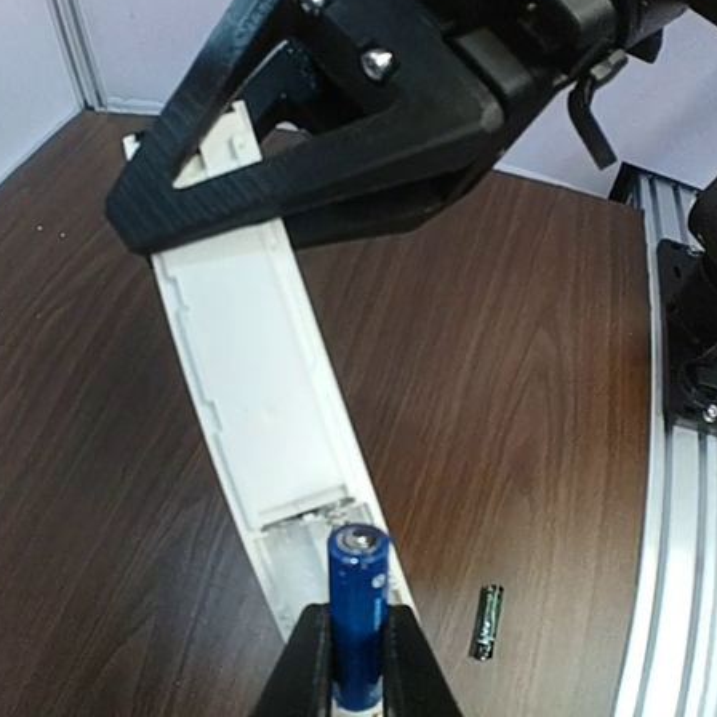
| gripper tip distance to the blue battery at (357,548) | 2.6 cm |
